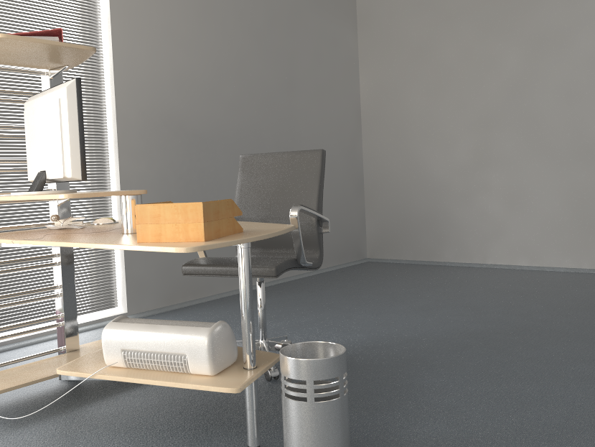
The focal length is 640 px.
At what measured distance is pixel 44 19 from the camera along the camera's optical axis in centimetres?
386

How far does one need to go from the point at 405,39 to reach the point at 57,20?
3.52 m

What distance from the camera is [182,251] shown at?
5.66 feet

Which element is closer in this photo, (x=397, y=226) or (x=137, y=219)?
(x=137, y=219)

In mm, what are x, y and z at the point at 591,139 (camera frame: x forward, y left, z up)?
(5327, -2426, 698)

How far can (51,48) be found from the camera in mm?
2444

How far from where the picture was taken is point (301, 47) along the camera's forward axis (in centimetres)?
582

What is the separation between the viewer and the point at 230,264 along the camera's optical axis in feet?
9.25

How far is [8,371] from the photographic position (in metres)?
2.70

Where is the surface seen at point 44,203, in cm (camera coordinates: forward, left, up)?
(387, 156, 12)

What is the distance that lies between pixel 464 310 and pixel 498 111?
2.37m

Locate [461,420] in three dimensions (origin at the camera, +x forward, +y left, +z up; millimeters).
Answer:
(2349, -591, -712)

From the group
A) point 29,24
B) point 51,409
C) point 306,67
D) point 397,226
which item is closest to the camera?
point 51,409

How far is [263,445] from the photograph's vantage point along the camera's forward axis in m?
2.20

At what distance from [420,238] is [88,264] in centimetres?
341

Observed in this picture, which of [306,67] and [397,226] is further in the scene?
[397,226]

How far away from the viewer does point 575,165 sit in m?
5.42

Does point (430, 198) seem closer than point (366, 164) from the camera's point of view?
Yes

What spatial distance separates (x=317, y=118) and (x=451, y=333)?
9.81 ft

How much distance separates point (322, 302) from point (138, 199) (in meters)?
2.51

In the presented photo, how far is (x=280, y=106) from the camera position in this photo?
5592 mm

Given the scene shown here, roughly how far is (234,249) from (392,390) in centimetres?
264

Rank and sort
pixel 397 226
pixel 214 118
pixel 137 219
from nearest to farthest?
pixel 137 219 < pixel 214 118 < pixel 397 226
